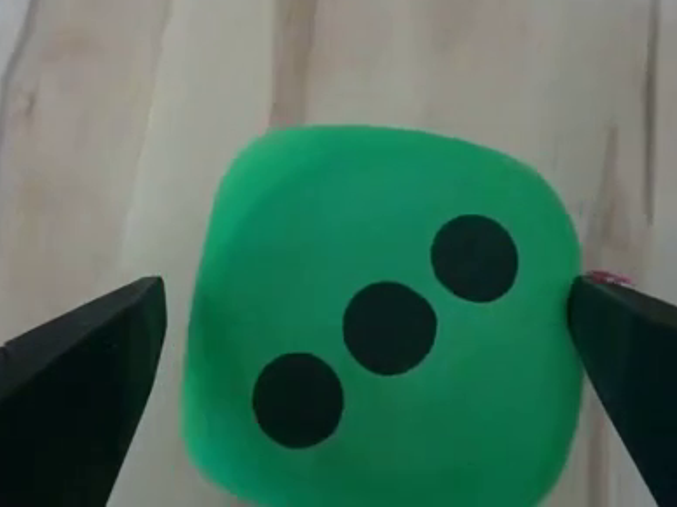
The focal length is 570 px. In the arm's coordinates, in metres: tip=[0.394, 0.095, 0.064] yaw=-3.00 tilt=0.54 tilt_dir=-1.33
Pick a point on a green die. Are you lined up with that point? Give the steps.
Green die: at (381, 387)
Going straight down, the gripper lands at: (371, 296)
Offset right in the picture ≈ 0.002 m
Offset up in the picture ≈ -0.016 m
Picture right, in the arm's axes = (cos(yaw), sin(yaw)) = (cos(-3.00), sin(-3.00)) = (-0.990, -0.141)
Picture up, in the arm's axes = (-sin(yaw), cos(yaw)) = (0.141, -0.990)
Move = offset right × picture right + offset up × picture up = 0.002 × (-0.990, -0.141) + (-0.016) × (0.141, -0.990) = (-0.004, 0.016) m
New position = tip + move = (0.394, 0.095) + (-0.004, 0.016) = (0.390, 0.111) m
Length of the move = √((-0.004)² + 0.016²) = 0.016 m
Lined up (within 0.02 m)? 0.016 < 0.02, so yes
